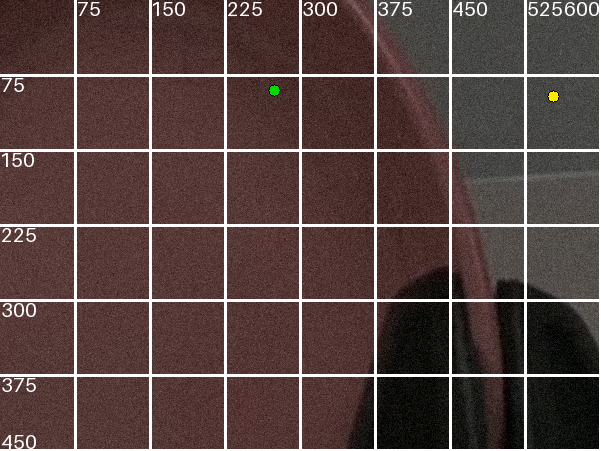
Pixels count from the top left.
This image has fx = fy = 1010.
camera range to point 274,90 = 6.9 in
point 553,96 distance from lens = 30.5 in
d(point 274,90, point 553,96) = 25.0 in
